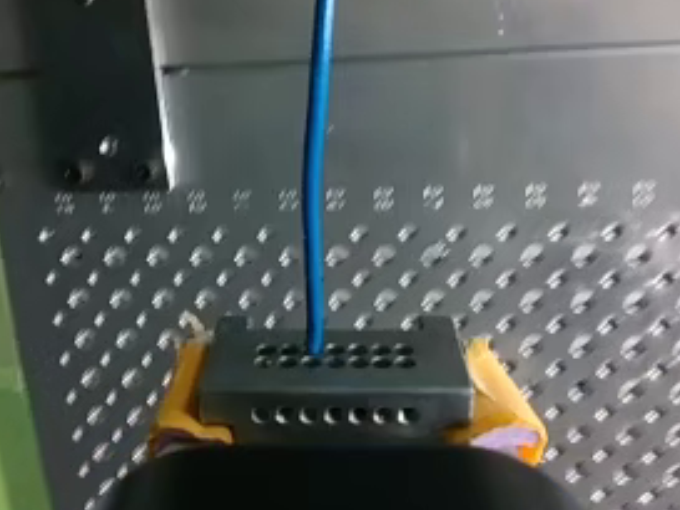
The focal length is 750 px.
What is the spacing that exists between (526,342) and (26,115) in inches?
9.16

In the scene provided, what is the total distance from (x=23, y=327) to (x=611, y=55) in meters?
0.277

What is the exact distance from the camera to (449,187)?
30.3 cm

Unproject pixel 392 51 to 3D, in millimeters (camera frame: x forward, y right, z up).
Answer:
(290, 20, 79)

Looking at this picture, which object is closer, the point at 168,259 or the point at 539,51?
the point at 539,51

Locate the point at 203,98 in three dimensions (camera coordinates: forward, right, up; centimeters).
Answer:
(30.5, -5.6, 6.4)

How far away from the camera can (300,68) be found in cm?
29.7

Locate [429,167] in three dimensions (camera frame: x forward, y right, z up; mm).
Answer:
(301, 36, 35)

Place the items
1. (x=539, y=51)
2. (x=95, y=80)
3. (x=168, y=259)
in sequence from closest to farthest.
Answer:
(x=539, y=51), (x=95, y=80), (x=168, y=259)

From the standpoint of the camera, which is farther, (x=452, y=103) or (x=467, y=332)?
(x=467, y=332)

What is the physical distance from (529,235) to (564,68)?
6.5 cm

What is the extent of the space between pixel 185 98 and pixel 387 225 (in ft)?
0.321

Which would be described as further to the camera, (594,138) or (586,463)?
(586,463)

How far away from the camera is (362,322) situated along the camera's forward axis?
327 mm

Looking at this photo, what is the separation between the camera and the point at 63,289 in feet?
1.109

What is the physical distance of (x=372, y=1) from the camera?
0.286 meters

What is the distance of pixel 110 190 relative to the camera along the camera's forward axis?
315 mm

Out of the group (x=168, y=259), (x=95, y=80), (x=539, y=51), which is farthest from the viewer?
(x=168, y=259)

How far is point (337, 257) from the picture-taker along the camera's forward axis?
0.318m

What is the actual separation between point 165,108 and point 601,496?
253 mm

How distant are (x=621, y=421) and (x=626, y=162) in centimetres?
11.1

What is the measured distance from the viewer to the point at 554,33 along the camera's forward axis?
281mm

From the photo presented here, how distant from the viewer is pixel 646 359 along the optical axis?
1.024ft
